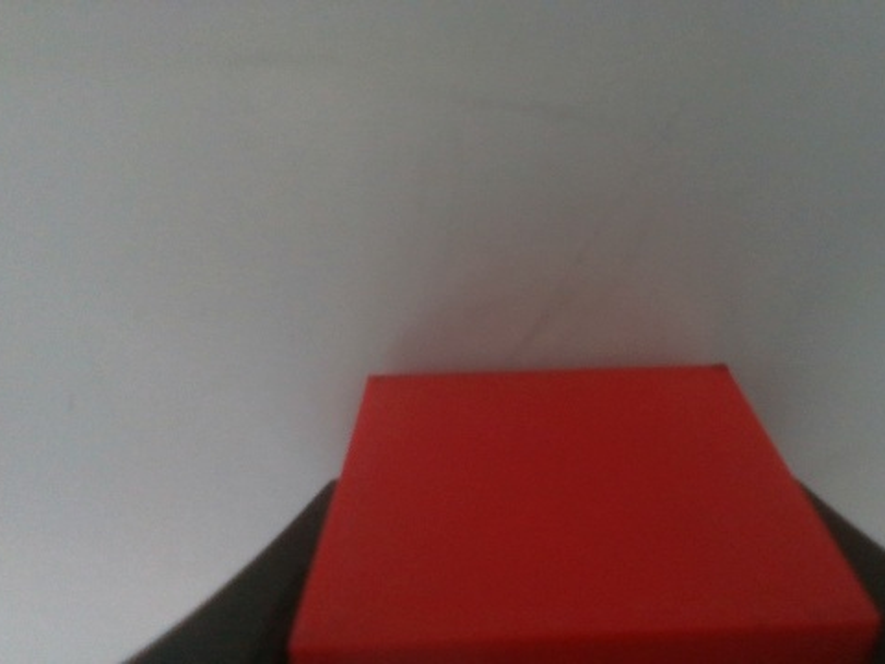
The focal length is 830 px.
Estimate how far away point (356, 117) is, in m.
0.105
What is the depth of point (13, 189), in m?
0.105
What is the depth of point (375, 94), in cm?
10.4
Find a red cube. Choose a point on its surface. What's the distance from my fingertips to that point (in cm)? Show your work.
Where the fingertips would meet: at (562, 550), depth ≈ 11.9 cm
Red cube: at (574, 522), depth ≈ 9.3 cm
Ahead = object depth - fingertip depth = 9.3 - 11.9 = -2.6 cm
Right of the fingertips ≈ 0.0 cm
Down from the fingertips ≈ -1.0 cm
Straight-line distance = √(ahead² + right² + down²) = √((-2.6)² + 0.0² + (-1.0)²) = 2.8 cm
